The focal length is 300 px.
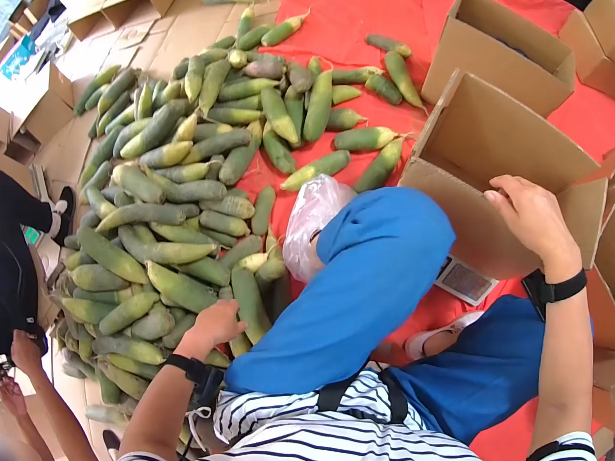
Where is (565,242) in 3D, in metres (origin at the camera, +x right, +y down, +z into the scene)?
(0.293, 0.018, 0.251)

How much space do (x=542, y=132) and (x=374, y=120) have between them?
1.673ft

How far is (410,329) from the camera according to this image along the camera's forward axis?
697 millimetres

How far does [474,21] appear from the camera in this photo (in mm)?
573

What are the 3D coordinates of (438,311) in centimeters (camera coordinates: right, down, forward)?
(32.7, 20.9, 69.2)

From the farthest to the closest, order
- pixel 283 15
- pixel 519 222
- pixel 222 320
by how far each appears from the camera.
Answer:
pixel 283 15 → pixel 222 320 → pixel 519 222

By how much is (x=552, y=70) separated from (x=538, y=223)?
2.033ft

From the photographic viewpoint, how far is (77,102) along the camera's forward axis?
0.99 m

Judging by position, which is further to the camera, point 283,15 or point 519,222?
point 283,15

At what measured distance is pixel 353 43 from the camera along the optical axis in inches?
34.33

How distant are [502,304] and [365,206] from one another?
362 millimetres

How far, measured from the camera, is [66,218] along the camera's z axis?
883 mm

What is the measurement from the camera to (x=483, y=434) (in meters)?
0.67

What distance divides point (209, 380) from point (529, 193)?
0.52 meters

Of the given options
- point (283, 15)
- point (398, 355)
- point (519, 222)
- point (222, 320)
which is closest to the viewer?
point (519, 222)

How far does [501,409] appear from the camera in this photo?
0.952 ft

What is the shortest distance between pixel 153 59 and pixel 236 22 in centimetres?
38.6

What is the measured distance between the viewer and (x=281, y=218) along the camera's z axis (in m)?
0.79

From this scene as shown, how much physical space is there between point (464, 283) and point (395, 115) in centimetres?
51.3

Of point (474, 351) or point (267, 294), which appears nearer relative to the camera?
point (474, 351)

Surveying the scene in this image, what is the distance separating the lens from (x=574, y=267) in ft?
0.80

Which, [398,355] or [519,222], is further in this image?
[398,355]

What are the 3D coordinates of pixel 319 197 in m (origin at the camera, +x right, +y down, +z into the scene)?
(0.027, -0.075, 0.689)
